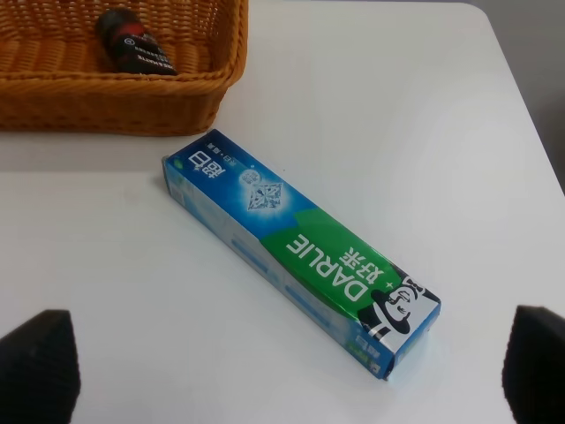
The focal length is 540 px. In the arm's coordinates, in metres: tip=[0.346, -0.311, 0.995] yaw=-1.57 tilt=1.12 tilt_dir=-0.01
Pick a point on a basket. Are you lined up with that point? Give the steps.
Basket: at (59, 86)
Going straight down, the gripper lands: below the picture
Gap right in the picture ≈ -0.163 m
Gap up in the picture ≈ 0.293 m
Picture right, in the arm's axes = (cos(yaw), sin(yaw)) = (cos(-1.57), sin(-1.57)) = (0.001, -1.000)
Picture up, in the arm's axes = (-sin(yaw), cos(yaw)) = (1.000, 0.001)
Move = gap right · picture right + gap up · picture up = -0.163 · (0.001, -1.000) + 0.293 · (1.000, 0.001) = (0.293, 0.163) m
New position = tip + move = (0.346, -0.311) + (0.293, 0.163) = (0.639, -0.148) m
Length of the move = √(0.293² + 0.163²) = 0.335 m
Lined up (within 0.02 m)? 0.335 ≥ 0.02, so no
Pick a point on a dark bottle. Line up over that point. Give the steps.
Dark bottle: at (134, 52)
Going straight down, the gripper lands: below the picture
Gap right in the picture ≈ -0.122 m
Gap up in the picture ≈ 0.370 m
Picture right, in the arm's axes = (cos(yaw), sin(yaw)) = (cos(-1.57), sin(-1.57)) = (0.001, -1.000)
Picture up, in the arm's axes = (-sin(yaw), cos(yaw)) = (1.000, 0.001)
Move = gap right · picture right + gap up · picture up = -0.122 · (0.001, -1.000) + 0.370 · (1.000, 0.001) = (0.370, 0.122) m
New position = tip + move = (0.346, -0.311) + (0.370, 0.122) = (0.716, -0.189) m
Length of the move = √(0.370² + 0.122²) = 0.390 m
Lined up to begin with (within 0.02 m)? 0.390 ≥ 0.02, so no
